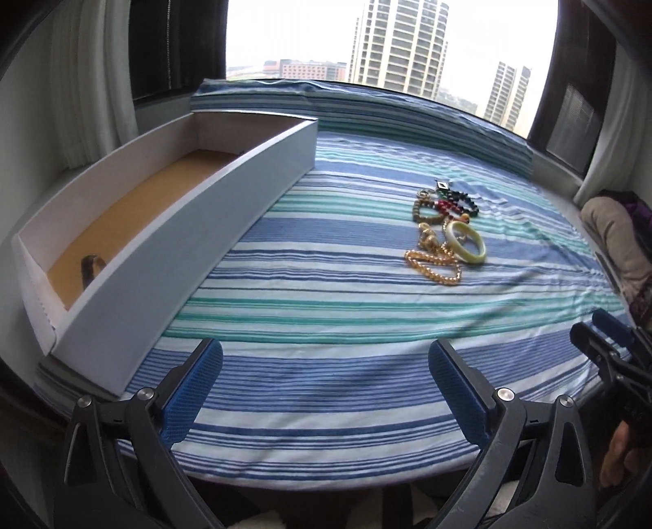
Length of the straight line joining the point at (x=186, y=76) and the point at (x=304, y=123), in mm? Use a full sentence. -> From the point at (x=186, y=76) to the point at (x=304, y=123) it is 641 millimetres.
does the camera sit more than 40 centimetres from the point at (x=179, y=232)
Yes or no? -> No.
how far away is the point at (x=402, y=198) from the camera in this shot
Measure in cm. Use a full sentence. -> Relative to the camera, the point at (x=402, y=198) sits at a depth of 41.6 centimetres.
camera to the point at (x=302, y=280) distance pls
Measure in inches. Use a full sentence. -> The camera is separated from the point at (x=302, y=280) by 10.8 inches.
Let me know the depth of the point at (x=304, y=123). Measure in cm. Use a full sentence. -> The distance from the camera to the point at (x=304, y=123) is 36.7 centimetres.
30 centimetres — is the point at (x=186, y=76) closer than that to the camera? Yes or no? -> No.
